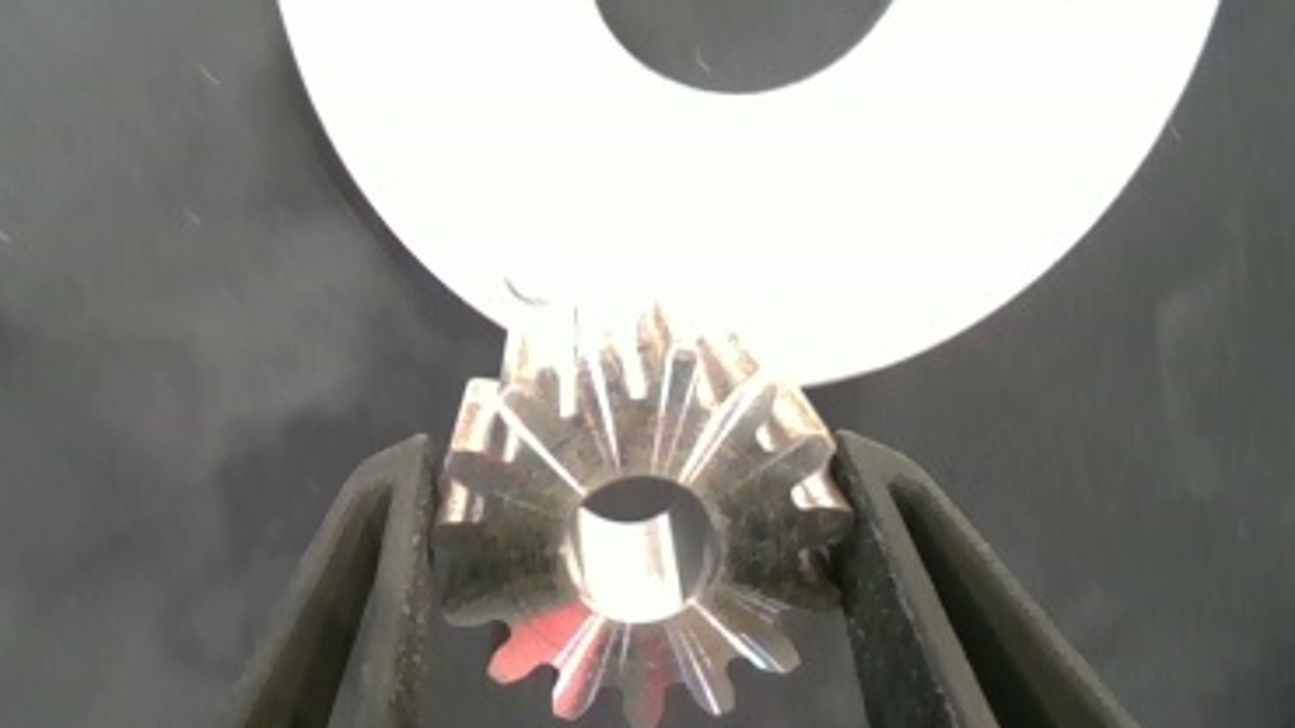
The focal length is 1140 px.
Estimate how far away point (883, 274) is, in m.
0.178
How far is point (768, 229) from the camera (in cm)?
17.6
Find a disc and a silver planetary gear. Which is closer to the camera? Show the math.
Disc: pixel (435, 138), depth: about 17.2 cm
Silver planetary gear: pixel (635, 544), depth: about 12.3 cm
Compare the depths: 12.3 < 17.2
Answer: silver planetary gear
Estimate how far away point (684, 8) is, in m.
0.169
